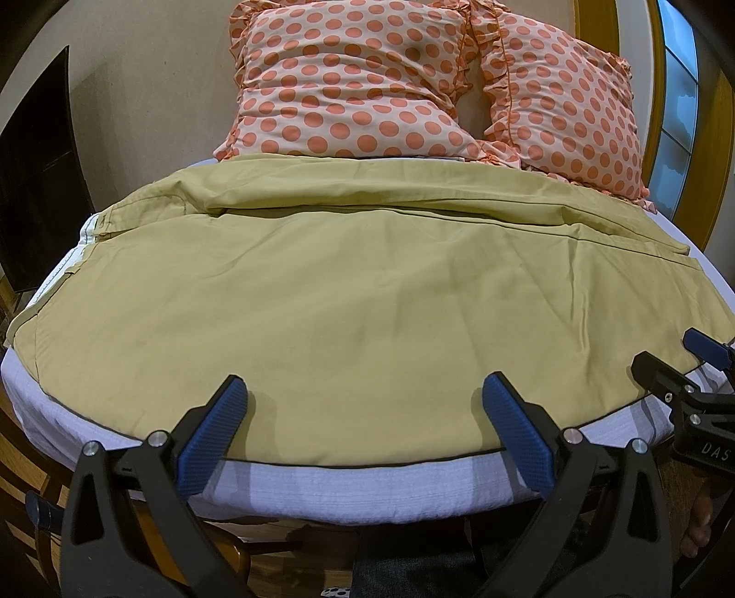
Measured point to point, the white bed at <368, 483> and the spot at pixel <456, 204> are 22.0 cm apart.
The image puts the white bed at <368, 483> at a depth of 8.8 cm.
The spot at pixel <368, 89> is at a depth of 36.2 cm.
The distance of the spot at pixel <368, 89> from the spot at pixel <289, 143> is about 16.0 cm.
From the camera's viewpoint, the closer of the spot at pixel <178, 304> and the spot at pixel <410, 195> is the spot at pixel <178, 304>.
